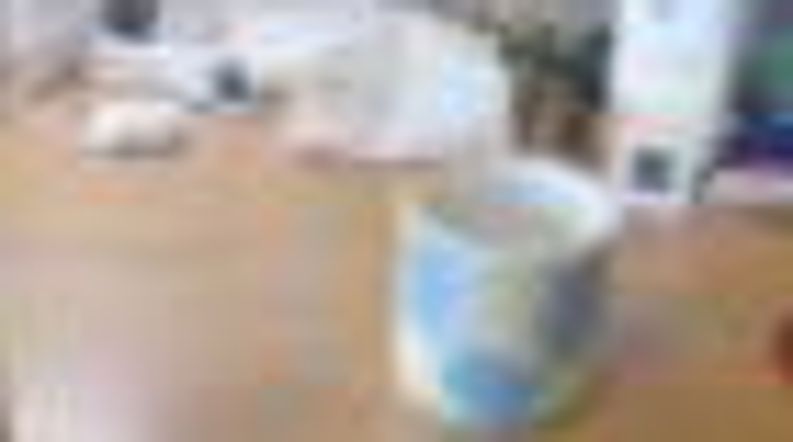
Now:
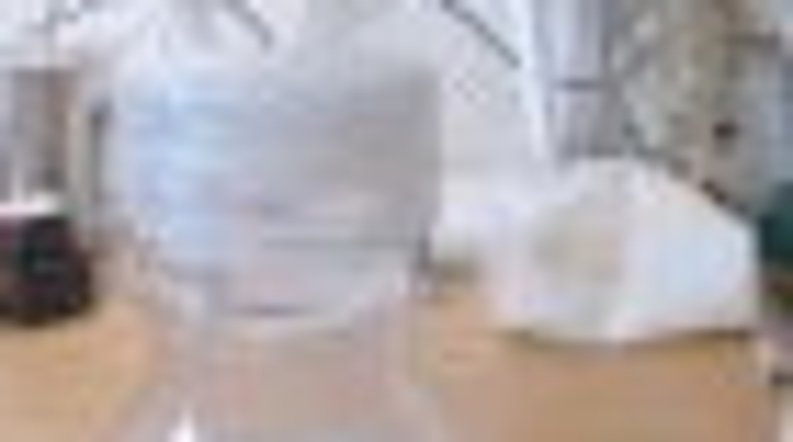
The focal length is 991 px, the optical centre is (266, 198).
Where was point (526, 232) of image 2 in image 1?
[308, 68]
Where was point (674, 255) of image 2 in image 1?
[438, 90]
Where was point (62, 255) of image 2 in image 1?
out of view
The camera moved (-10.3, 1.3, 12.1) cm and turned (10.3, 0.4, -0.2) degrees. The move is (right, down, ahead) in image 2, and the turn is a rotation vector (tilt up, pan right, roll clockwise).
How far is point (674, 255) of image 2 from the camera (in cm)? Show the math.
In image 1: (438, 90)
Lens distortion: too large to triangulate
Estimated depth: about 45.6 cm
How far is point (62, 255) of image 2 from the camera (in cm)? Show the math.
In image 1: out of view, so can't triangulate
Estimated depth: about 49.8 cm
